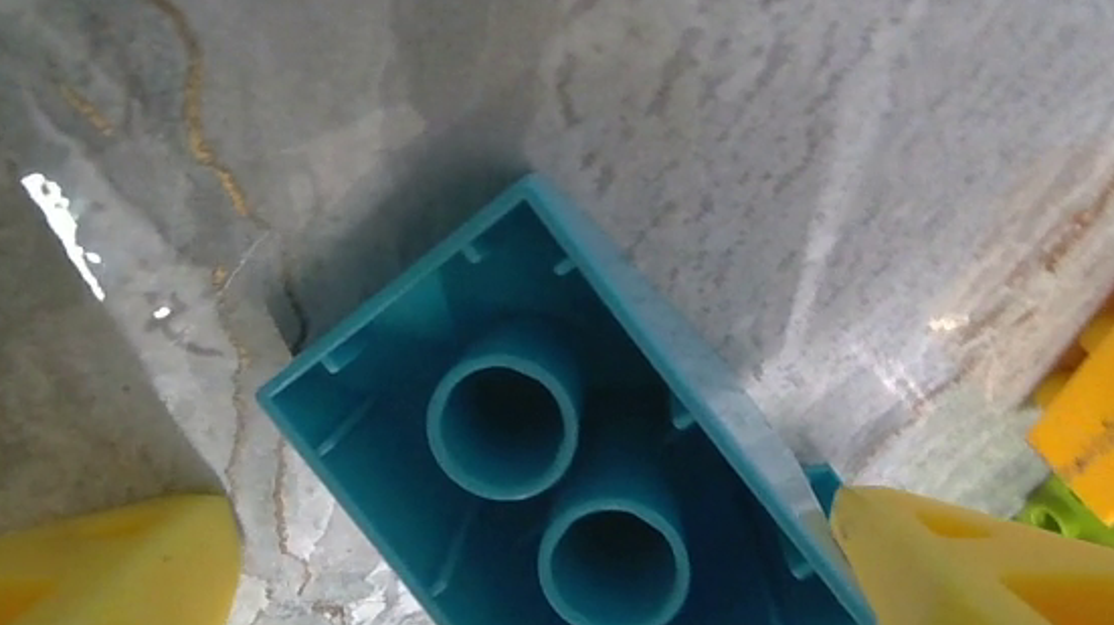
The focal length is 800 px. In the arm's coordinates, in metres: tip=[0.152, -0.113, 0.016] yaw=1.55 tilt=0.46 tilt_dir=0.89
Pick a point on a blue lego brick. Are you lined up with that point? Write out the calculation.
Blue lego brick: at (563, 472)
Where the gripper would land: (528, 530)
Error right in the image ≈ -0.001 m
Error up in the image ≈ 0.026 m
Image right, in the arm's axes = (cos(yaw), sin(yaw)) = (cos(1.55), sin(1.55)) = (0.021, 1.000)
Image up, in the arm's axes = (-sin(yaw), cos(yaw)) = (-1.000, 0.021)
Move = error right × image right + error up × image up = -0.001 × (0.021, 1.000) + 0.026 × (-1.000, 0.021) = (-0.026, 0.000) m
Goal = tip + move = (0.152, -0.113) + (-0.026, 0.000) = (0.126, -0.113) m
Length of the move = √((-0.026)² + 0.000²) = 0.026 m
Lined up (within 0.02 m)? 0.026 ≥ 0.02, so no
